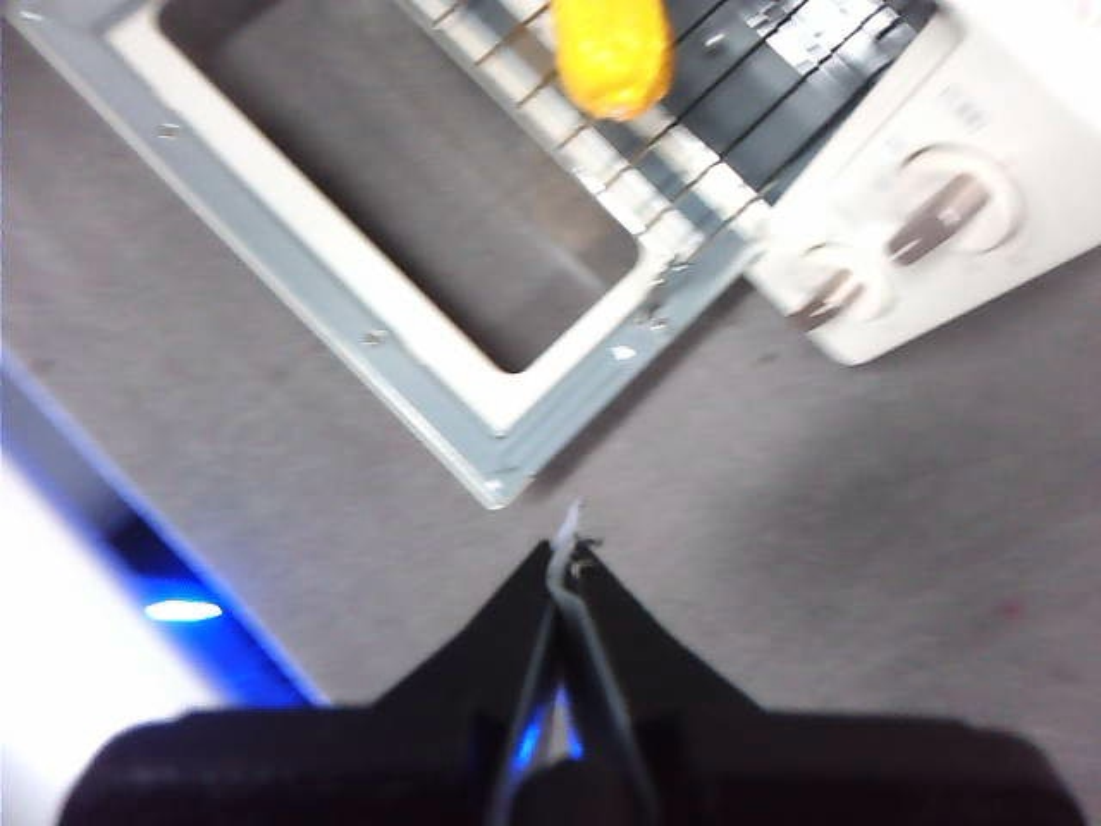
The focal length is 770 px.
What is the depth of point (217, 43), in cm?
37.4
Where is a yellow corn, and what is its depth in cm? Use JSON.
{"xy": [613, 42], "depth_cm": 27.6}
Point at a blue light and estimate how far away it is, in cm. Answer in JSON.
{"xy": [169, 610], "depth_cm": 33.0}
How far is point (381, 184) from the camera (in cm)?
37.1
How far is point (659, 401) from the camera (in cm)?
36.9
